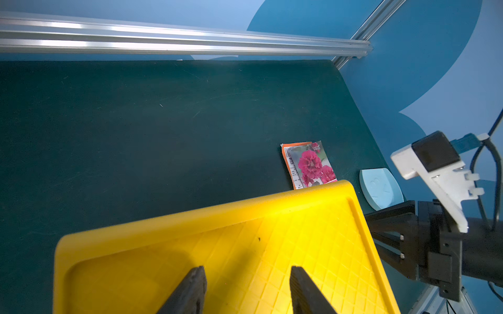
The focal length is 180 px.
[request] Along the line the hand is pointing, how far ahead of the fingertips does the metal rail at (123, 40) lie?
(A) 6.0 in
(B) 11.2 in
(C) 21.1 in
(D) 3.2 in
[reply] B
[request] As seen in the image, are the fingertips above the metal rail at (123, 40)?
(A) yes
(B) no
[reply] B
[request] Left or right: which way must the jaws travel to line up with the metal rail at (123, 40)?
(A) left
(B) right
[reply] A
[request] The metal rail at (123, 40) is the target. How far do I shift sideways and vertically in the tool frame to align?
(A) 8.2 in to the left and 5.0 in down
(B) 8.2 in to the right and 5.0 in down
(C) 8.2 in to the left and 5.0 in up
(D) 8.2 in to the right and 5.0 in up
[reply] C
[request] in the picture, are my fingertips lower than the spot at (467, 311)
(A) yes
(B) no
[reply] B
